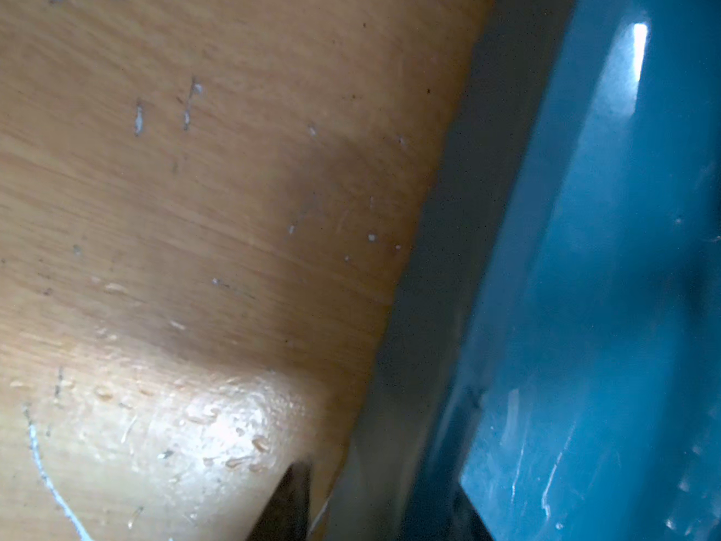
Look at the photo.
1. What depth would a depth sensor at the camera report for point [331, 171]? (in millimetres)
113mm.
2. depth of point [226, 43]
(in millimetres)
99mm.
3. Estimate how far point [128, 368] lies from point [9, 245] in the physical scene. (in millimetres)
42mm.
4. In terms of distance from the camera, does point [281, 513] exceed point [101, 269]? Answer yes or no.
No.
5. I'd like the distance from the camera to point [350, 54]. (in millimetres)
108mm.
